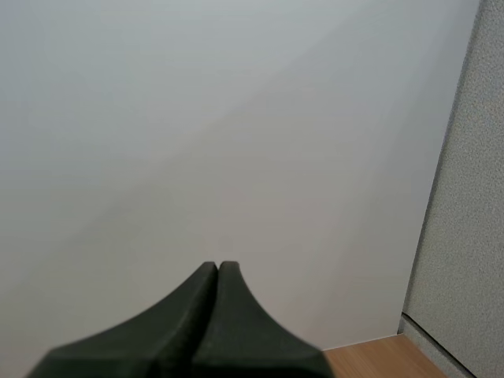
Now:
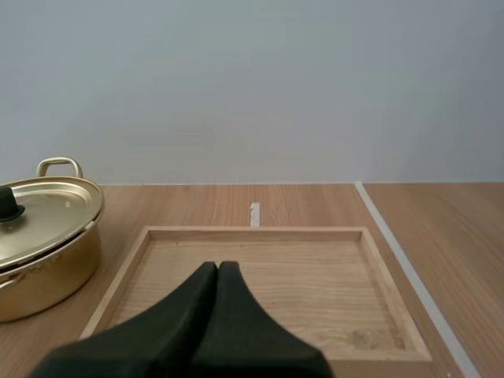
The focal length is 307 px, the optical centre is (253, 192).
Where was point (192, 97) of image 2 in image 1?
[83, 307]
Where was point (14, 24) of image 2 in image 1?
out of view
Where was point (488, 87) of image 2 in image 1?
[362, 274]
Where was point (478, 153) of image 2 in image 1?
[364, 321]
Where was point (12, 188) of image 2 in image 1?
out of view
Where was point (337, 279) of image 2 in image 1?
out of view
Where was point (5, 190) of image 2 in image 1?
out of view
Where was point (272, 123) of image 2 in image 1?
hidden
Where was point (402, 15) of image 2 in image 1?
[286, 230]
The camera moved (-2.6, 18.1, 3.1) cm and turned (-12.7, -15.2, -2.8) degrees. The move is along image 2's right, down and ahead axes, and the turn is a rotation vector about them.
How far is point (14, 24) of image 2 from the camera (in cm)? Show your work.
Same point in image 1: out of view, so can't triangulate
Depth ≈ 38.5 cm
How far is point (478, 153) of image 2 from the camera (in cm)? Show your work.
Same point in image 1: (364, 321)
Lens distortion: small
With the camera's turn undone = (364, 321) rotated by (12.7, 15.2, 2.8) degrees = (450, 266)
Shift in y = 266 − 153 = 113 px
Pixels from centre = 266 − 192 = 74 px
Depth = (focal length × move down − pixels from centre × move ahead) ÷ shift = (307 × 18.1 − 74 × 3.1) ÷ 113 = (5556.7 − 229.4) ÷ 113 = 5327.3 ÷ 113 = 47.1 cm
